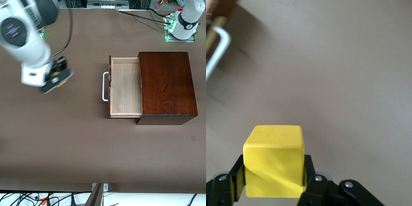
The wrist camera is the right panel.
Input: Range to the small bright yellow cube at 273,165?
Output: Somewhere near 13.6 cm.
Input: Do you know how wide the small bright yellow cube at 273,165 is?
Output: It's about 4.9 cm across.
